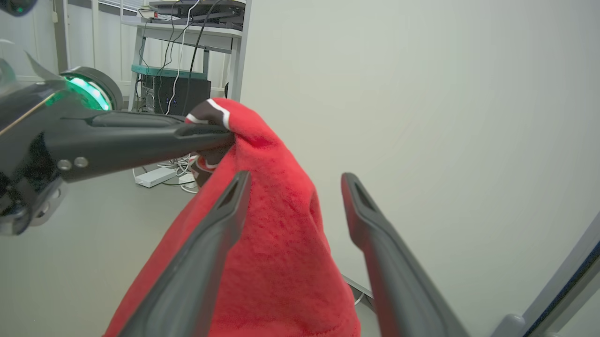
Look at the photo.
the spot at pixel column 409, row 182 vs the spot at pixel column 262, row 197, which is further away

It's the spot at pixel column 409, row 182.

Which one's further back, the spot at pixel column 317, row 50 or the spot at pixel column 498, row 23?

The spot at pixel column 317, row 50 is the farther one.

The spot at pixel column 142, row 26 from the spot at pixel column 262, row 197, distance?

About 174.6 cm, straight-line.

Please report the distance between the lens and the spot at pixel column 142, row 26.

133.2 cm.

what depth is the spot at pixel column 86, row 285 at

64.0 cm or so.

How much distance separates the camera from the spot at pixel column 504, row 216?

It's 49.8 cm away.

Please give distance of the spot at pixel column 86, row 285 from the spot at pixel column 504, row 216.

Just about 111.6 cm.

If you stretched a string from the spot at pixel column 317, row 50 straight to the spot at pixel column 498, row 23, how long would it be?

It comes to 41.3 cm.

